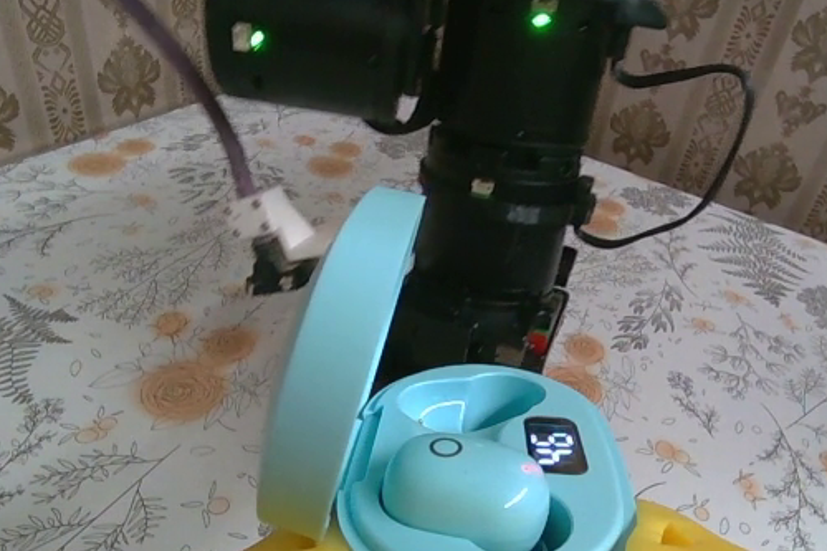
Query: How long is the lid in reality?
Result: Probably 0.044 metres.
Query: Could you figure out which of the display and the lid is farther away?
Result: The display is the more distant one.
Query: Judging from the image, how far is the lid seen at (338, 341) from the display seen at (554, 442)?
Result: About 0.045 metres.
